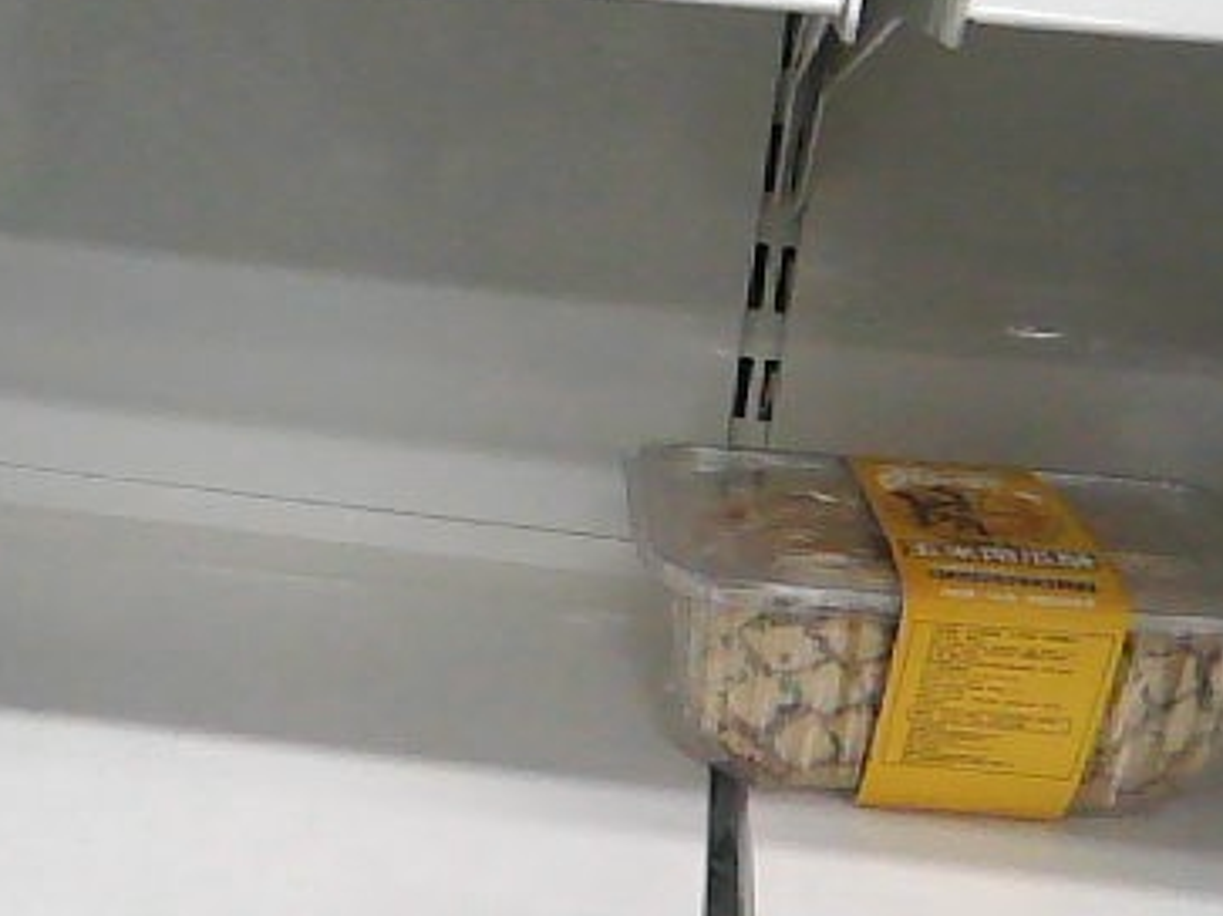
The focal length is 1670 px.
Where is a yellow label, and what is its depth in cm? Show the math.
Pixel: (1015, 611)
Edge pixels: (897, 638), (1123, 638)
Span in pixels = 1123 - 897 = 226 px
Actual span ≈ 7.1 cm
Distance from the camera = focal length * actual span / span in pixels = 1670 * 7.1 / 226 = 52.5 cm
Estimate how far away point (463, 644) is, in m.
0.691
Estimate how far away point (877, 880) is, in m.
0.541
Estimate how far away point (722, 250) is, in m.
0.716
